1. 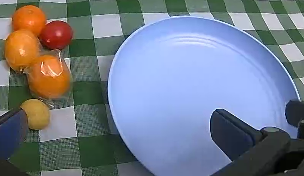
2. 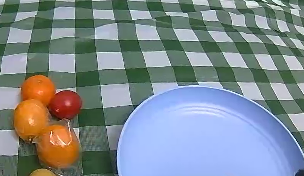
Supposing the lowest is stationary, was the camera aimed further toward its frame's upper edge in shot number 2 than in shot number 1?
yes

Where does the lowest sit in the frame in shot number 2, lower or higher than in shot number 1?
lower

